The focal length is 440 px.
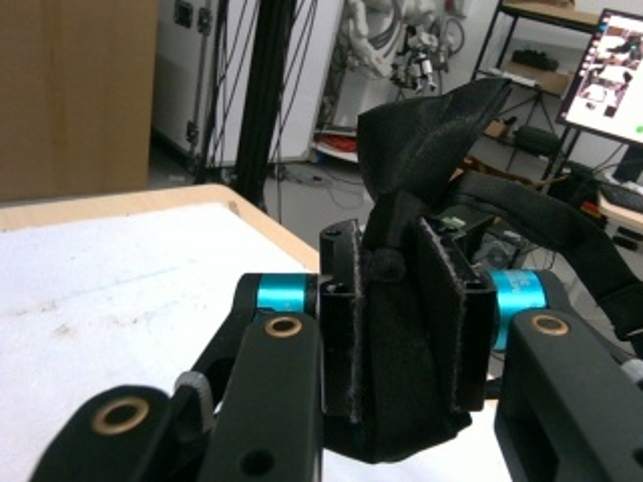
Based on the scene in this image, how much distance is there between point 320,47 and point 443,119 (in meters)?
2.46

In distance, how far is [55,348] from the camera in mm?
360

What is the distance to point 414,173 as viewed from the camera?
100 millimetres

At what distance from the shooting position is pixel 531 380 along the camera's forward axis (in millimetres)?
61

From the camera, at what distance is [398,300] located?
0.09 meters

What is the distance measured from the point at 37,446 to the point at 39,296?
16.2 cm

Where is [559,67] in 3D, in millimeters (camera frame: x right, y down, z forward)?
(1543, -1128, 2733)

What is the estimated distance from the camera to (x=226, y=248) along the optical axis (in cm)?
54.9

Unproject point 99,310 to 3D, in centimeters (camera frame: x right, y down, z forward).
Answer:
(-20.2, 6.3, 40.8)

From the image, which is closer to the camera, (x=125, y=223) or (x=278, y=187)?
(x=125, y=223)

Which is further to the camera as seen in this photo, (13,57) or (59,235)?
(13,57)

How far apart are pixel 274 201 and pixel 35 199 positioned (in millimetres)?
1033

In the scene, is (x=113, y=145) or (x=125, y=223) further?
(x=113, y=145)

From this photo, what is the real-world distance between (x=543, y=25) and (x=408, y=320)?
11.008 ft

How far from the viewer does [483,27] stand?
3018mm

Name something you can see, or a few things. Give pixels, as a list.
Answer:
- bow tie (420, 141)

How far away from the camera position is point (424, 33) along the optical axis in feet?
9.65

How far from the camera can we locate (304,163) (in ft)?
9.59
